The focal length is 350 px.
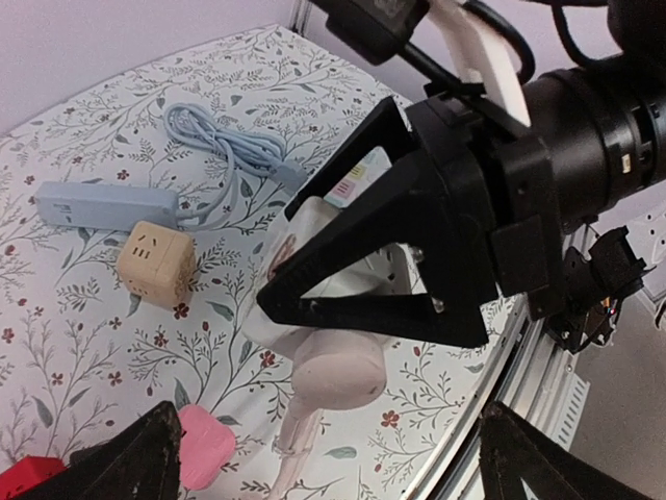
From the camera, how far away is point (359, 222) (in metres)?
0.09

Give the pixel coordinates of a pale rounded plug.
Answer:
(335, 373)

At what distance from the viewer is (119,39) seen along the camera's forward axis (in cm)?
44.7

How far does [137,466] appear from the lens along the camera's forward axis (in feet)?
0.22

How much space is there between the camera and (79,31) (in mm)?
379

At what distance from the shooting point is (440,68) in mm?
104

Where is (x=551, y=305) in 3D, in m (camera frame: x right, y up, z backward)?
(0.071, -0.019, -0.098)

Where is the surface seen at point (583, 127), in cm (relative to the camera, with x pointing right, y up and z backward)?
(8.2, 3.8, -9.1)

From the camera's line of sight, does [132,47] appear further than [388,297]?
Yes

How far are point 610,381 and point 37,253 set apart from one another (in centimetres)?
77.5

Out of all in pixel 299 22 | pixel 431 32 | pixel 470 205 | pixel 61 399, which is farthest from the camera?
pixel 299 22

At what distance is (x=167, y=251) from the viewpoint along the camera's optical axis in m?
0.29

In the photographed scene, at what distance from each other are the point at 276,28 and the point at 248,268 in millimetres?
605

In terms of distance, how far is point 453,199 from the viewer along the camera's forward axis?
0.08 metres

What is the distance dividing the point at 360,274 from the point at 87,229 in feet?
1.15

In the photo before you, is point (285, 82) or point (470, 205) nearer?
point (470, 205)

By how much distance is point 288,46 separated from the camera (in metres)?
0.65

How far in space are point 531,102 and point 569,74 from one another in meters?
0.03
